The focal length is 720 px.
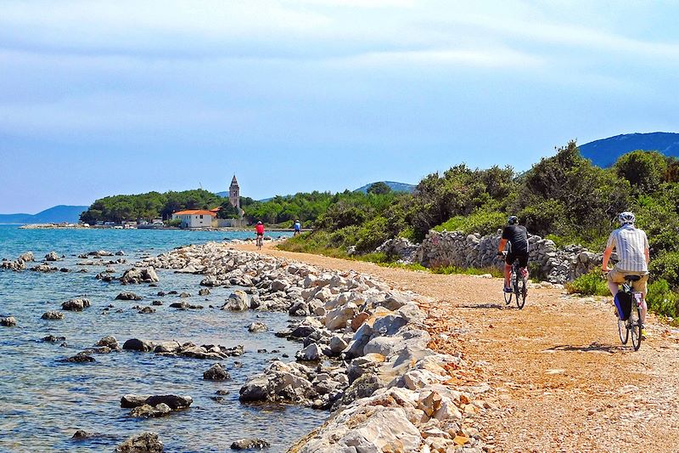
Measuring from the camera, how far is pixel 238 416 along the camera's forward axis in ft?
36.3

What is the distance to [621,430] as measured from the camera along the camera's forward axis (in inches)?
269

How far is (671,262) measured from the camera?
55.6 feet

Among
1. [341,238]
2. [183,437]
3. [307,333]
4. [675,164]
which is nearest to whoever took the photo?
[183,437]

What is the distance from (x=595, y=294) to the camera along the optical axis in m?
17.0

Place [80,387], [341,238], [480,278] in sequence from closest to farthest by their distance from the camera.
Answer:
[80,387]
[480,278]
[341,238]

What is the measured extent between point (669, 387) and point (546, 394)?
1410mm

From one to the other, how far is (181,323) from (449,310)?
897cm

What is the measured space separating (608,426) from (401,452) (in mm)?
2087

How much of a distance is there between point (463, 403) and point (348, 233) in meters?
38.6

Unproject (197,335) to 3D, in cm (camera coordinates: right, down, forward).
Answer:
(-370, 283, 1884)

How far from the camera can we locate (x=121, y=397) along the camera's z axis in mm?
12109

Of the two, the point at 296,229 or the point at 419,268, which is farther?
the point at 296,229

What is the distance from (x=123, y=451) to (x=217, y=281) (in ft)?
82.7

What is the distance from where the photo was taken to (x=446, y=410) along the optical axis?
7.38 m

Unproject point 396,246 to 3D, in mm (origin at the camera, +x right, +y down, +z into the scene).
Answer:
(2672, 950, 33750)

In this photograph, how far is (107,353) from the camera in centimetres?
1611

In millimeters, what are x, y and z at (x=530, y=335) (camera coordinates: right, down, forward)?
(3187, 1817, 12102)

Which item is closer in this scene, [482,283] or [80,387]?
[80,387]

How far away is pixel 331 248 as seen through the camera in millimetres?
45406

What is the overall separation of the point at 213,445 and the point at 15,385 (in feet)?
17.8

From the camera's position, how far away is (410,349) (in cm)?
1051

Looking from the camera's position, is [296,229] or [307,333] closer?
[307,333]
